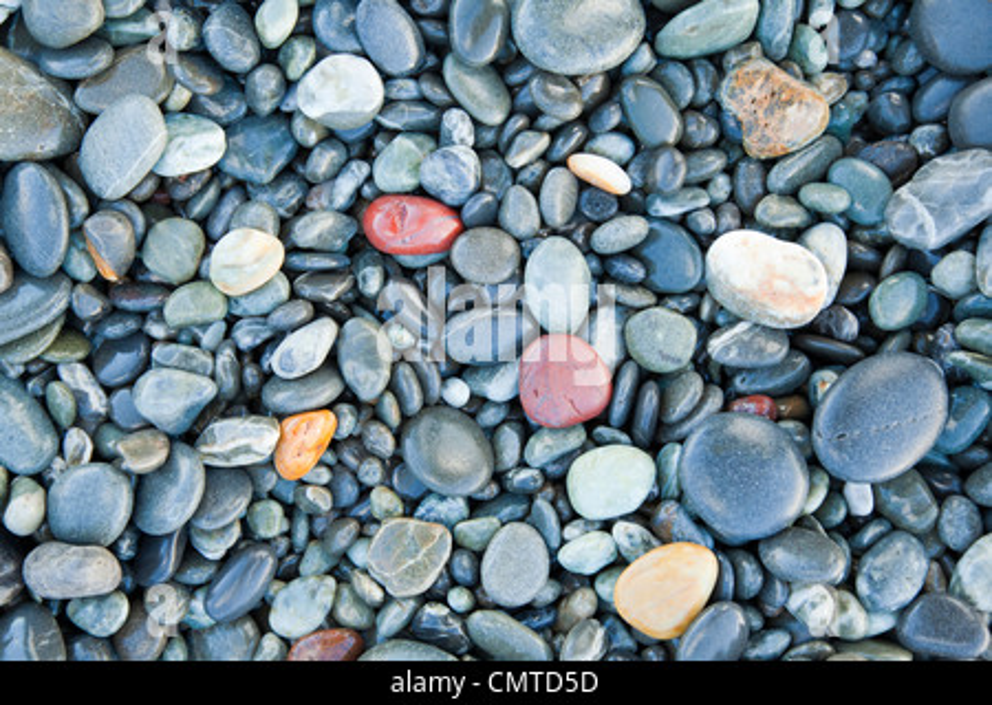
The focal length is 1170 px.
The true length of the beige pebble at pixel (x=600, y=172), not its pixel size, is 3cm.
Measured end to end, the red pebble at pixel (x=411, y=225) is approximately 4cm.
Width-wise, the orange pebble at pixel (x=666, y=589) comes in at 3cm.
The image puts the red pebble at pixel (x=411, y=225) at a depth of 49cm.
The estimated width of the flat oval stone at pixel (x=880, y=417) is 4cm.
